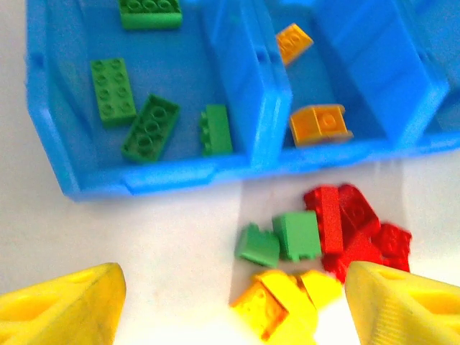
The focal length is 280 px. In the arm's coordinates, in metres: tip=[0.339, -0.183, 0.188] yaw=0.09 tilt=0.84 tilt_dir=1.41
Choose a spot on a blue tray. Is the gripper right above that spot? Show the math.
Blue tray: pixel (50, 136)
Going straight down, the gripper lands at: (184, 278)
Offset right in the picture: about -0.094 m
Offset up in the picture: about 0.081 m
Picture right, in the arm's axes = (cos(yaw), sin(yaw)) = (cos(0.09), sin(0.09)) = (0.996, 0.090)
Picture up, in the arm's axes = (-sin(yaw), cos(yaw)) = (-0.090, 0.996)
Move = offset right * picture right + offset up * picture up = -0.094 * (0.996, 0.090) + 0.081 * (-0.090, 0.996) = (-0.101, 0.072) m
Goal = tip + move = (0.339, -0.183) + (-0.101, 0.072) = (0.238, -0.111) m
Distance to move = sqrt((-0.101)^2 + 0.072^2) = 0.124 m
Lined up (within 0.02 m)? 0.124 >= 0.02, so no
